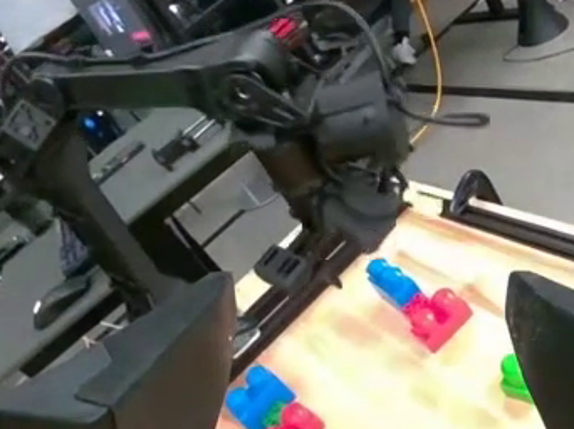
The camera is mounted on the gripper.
In reality, the red block at pixel (437,314) is 0.063 metres wide.
The actual distance between the blue block at pixel (250,399) and the red block at pixel (437,314) is close to 0.229 metres.
